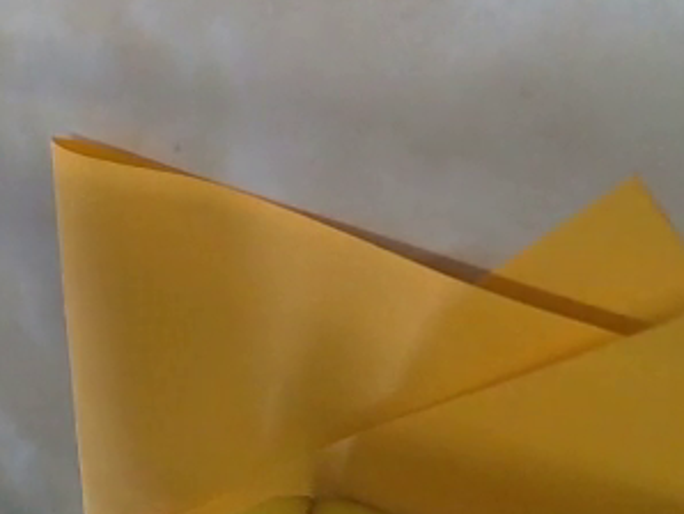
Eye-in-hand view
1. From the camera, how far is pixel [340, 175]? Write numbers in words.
eight centimetres
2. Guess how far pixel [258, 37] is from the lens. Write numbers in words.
eight centimetres
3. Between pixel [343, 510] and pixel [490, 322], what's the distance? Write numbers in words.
three centimetres
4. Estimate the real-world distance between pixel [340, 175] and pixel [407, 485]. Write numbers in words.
three centimetres
